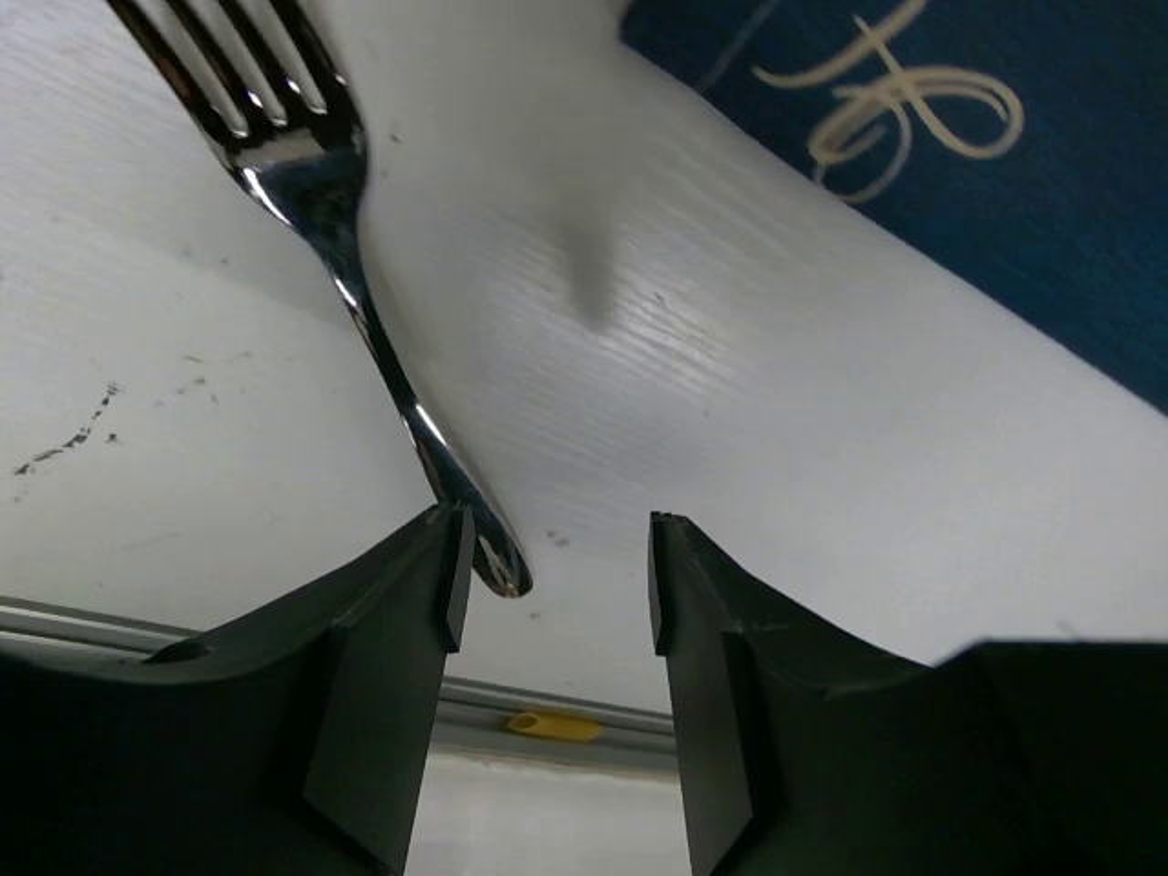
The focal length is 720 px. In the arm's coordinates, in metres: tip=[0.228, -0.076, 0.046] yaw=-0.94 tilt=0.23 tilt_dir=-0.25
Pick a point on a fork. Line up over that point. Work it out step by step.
Fork: at (298, 159)
Going straight down, the gripper lands at: (534, 414)
Gap right in the picture ≈ -0.040 m
Gap up in the picture ≈ 0.066 m
Picture right, in the arm's axes = (cos(yaw), sin(yaw)) = (cos(-0.94), sin(-0.94)) = (0.590, -0.808)
Picture up, in the arm's axes = (-sin(yaw), cos(yaw)) = (0.808, 0.590)
Move = gap right · picture right + gap up · picture up = -0.040 · (0.590, -0.808) + 0.066 · (0.808, 0.590) = (0.030, 0.071) m
New position = tip + move = (0.228, -0.076) + (0.030, 0.071) = (0.258, -0.005) m
Distance to move = √(0.030² + 0.071²) = 0.077 m
Lined up before moving (within 0.02 m)? 0.077 ≥ 0.02, so no
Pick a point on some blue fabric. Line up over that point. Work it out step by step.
Blue fabric: at (1052, 223)
Going straight down, the gripper lands at: (534, 414)
Gap right in the picture ≈ 0.112 m
Gap up in the picture ≈ 0.045 m
Picture right, in the arm's axes = (cos(yaw), sin(yaw)) = (cos(-0.94), sin(-0.94)) = (0.590, -0.808)
Picture up, in the arm's axes = (-sin(yaw), cos(yaw)) = (0.808, 0.590)
Move = gap right · picture right + gap up · picture up = 0.112 · (0.590, -0.808) + 0.045 · (0.808, 0.590) = (0.102, -0.064) m
New position = tip + move = (0.228, -0.076) + (0.102, -0.064) = (0.330, -0.140) m
Distance to move = √(0.102² + (-0.064)²) = 0.120 m
Lined up before moving (within 0.02 m)? 0.120 ≥ 0.02, so no
